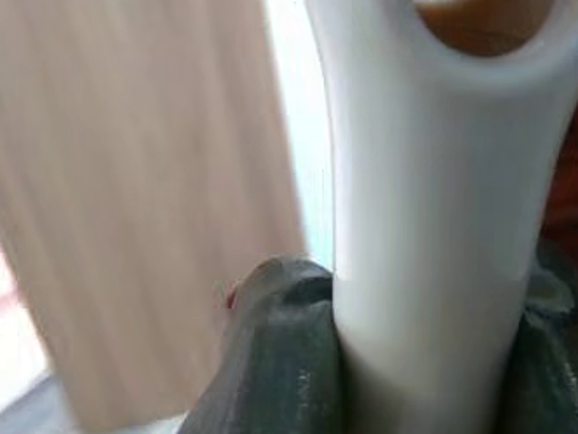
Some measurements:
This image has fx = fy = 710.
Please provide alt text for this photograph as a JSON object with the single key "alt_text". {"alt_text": "Close-up of a smooth white object with a rounded opening, held between dark gripper fingers, with a brown wood-grained surface behind."}
how far away is point [56, 61] from the camera in this shot
Tell me briefly. Close to 0.958 metres.
How far away from the viewer does point [72, 37] sit? Tell me briefly. Around 0.948 metres.
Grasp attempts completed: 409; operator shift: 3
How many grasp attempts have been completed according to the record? The record states that 409 grasp attempts have been completed.
Report the depth value at the point at [441, 234]. Tell me briefly. Estimated at 0.064 metres.
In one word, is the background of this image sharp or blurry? Blurry
Work out which of point [82, 81] and point [164, 290] is closer to the camera. Tell me briefly. It's point [82, 81].
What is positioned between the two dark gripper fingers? A smooth white object with a rounded opening is between the dark gripper fingers.
